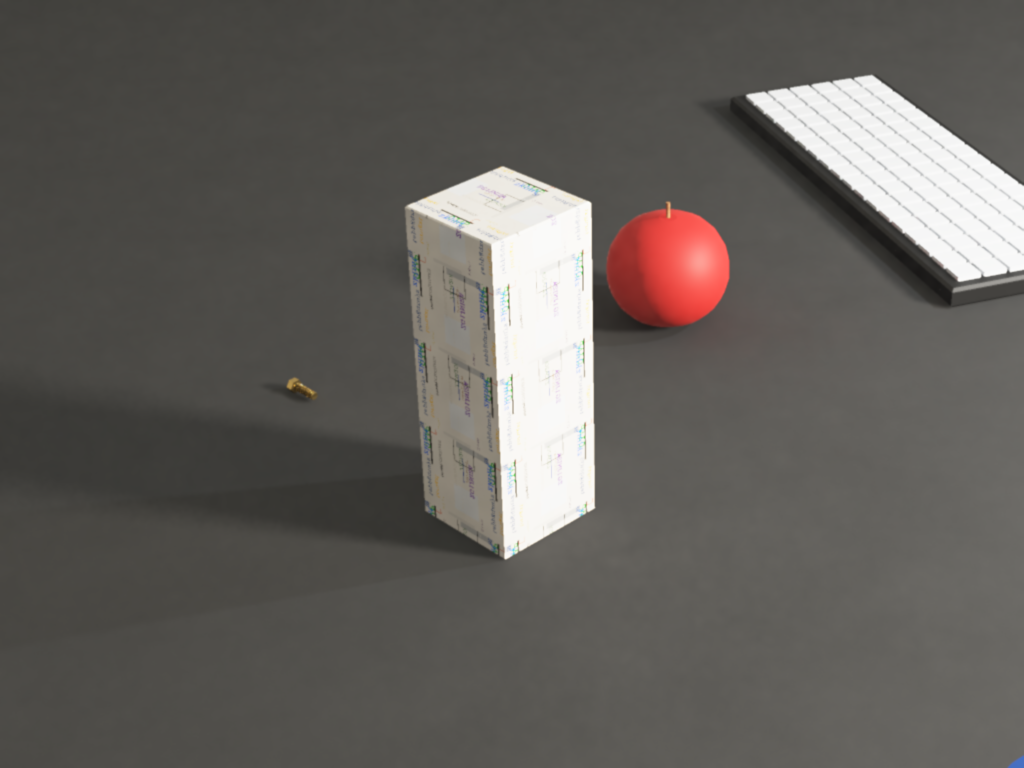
the keyboard at (902, 181) camera distance	135 centimetres
pixel (669, 238) camera range	116 centimetres
the bolt at (299, 388) z distance from camera	114 centimetres
farther item, the box at (503, 356) vs pixel (932, 257)	Pixel (932, 257)
